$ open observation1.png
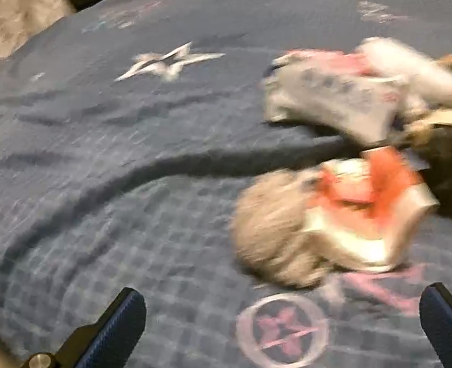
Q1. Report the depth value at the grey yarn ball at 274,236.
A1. It's roughly 161 mm from the lens.

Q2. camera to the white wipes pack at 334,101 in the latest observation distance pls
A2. That's 241 mm.

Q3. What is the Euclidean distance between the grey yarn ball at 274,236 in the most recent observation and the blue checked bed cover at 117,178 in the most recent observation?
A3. roughly 126 mm

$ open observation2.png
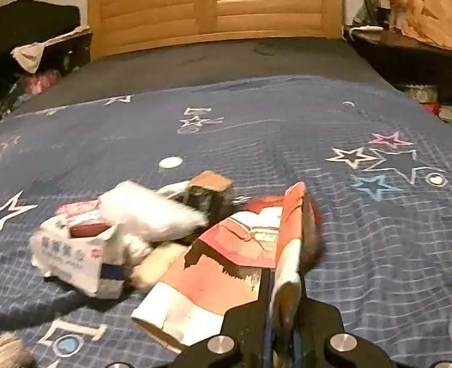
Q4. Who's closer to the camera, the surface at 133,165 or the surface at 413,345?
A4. The surface at 413,345, it seems.

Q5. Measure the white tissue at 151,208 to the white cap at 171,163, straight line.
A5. approx 228 mm

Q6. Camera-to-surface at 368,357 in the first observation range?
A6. Around 135 mm.

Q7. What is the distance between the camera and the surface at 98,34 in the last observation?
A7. Its depth is about 1809 mm.

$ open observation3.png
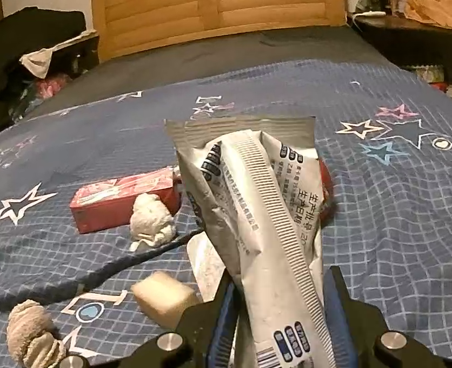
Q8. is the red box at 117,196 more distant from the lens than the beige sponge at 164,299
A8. yes

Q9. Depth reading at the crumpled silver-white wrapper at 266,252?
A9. I'd estimate 98 mm.

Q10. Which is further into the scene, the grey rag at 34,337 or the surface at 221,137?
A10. That would be the grey rag at 34,337.

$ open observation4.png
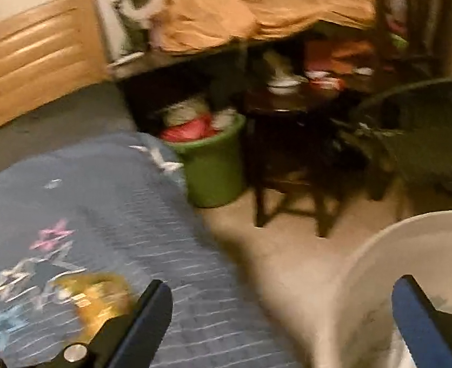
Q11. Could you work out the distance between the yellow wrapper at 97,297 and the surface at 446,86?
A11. Roughly 657 mm in a straight line.

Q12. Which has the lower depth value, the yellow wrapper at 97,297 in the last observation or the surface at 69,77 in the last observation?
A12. Closer: the yellow wrapper at 97,297 in the last observation

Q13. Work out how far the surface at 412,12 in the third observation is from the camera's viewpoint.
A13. 1300 mm from the camera.

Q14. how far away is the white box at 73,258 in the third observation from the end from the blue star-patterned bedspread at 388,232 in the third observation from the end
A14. About 313 mm, straight-line.

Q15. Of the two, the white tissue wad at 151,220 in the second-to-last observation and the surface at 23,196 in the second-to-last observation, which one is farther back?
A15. That's the surface at 23,196 in the second-to-last observation.

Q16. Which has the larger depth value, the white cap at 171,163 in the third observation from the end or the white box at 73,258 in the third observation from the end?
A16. Farther: the white cap

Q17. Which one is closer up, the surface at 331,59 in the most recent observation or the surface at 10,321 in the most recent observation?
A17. The surface at 10,321 in the most recent observation, it seems.

